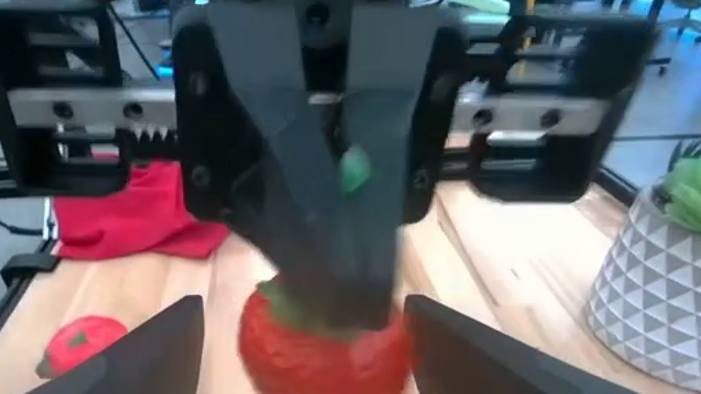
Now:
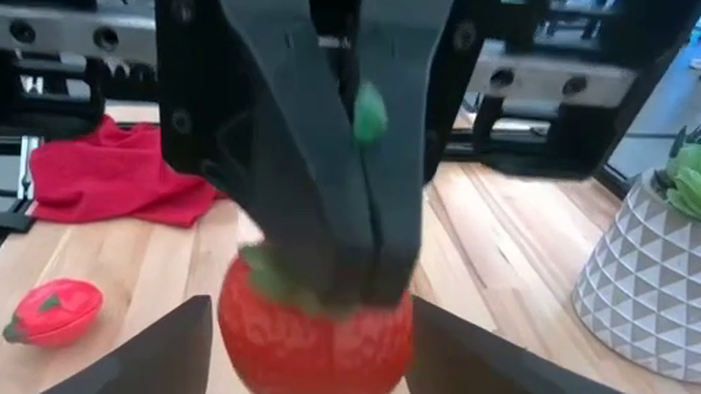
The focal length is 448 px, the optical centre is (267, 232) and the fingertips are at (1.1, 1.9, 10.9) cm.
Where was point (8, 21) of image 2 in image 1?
[51, 102]
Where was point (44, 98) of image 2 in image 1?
[80, 162]
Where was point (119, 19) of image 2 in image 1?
[143, 94]
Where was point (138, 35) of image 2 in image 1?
[160, 106]
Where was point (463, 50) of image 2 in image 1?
[439, 102]
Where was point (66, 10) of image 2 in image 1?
[98, 89]
